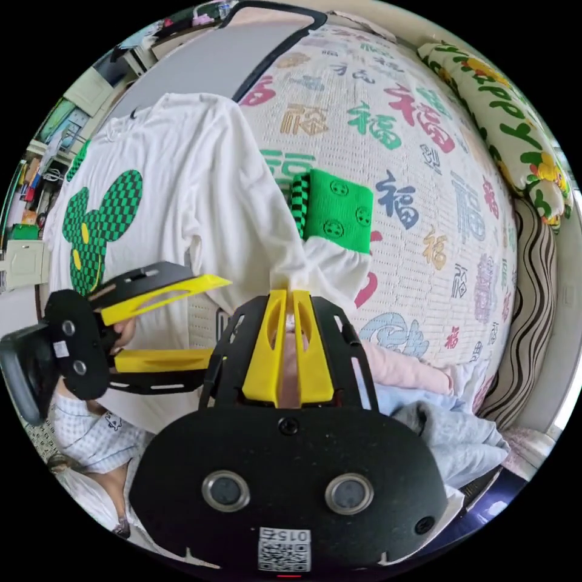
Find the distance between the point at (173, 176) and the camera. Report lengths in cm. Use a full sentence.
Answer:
Seen from the camera, the point at (173, 176) lies at a depth of 17.9 centimetres.
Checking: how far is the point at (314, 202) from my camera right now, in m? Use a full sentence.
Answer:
Relative to the camera, the point at (314, 202) sits at a depth of 0.184 metres.
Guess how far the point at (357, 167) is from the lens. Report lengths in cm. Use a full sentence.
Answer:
The point at (357, 167) appears at a camera distance of 20.4 centimetres.
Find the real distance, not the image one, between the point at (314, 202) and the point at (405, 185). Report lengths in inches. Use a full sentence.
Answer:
The straight-line distance between the point at (314, 202) and the point at (405, 185) is 7.1 inches.
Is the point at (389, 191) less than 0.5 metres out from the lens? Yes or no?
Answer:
Yes
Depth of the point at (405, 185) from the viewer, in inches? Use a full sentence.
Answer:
In this image, the depth of the point at (405, 185) is roughly 8.4 inches.
